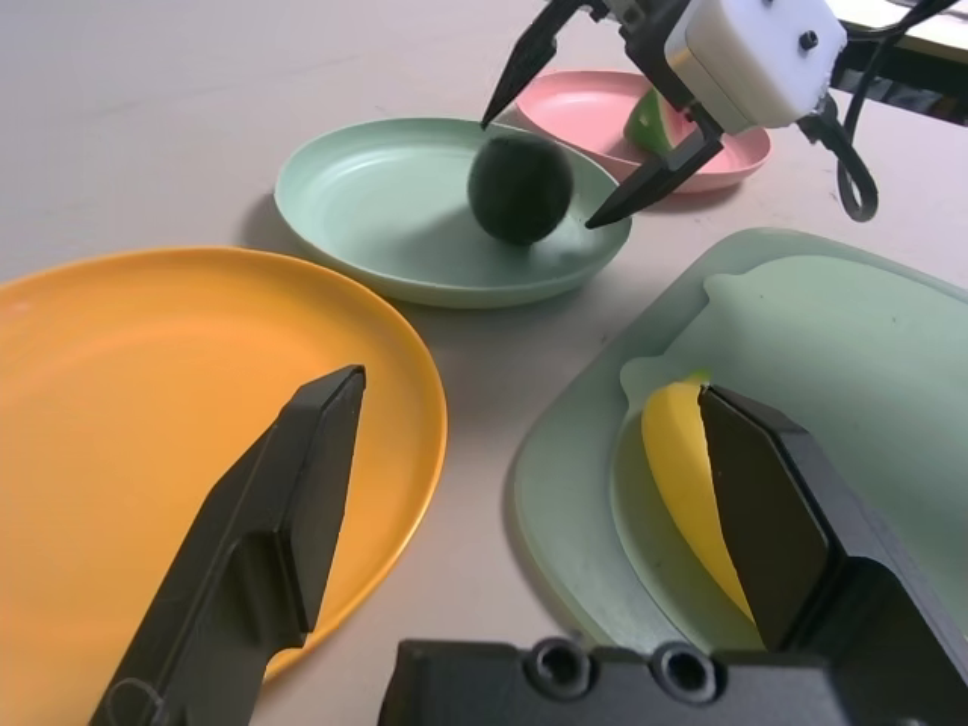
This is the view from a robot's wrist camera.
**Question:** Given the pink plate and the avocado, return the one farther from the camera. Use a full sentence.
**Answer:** Of the pink plate and the avocado, the one farther from the camera is the pink plate.

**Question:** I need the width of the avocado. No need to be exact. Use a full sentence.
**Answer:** To fit around the avocado, the fingers should spread 54 mm.

